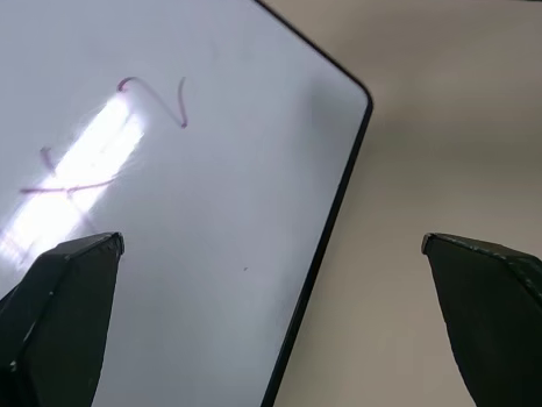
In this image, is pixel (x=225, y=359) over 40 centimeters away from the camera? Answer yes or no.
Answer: No.
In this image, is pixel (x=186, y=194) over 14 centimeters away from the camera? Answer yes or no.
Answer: Yes.
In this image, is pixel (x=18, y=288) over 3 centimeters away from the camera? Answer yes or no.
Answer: Yes.
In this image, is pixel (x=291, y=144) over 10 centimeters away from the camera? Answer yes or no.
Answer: Yes.
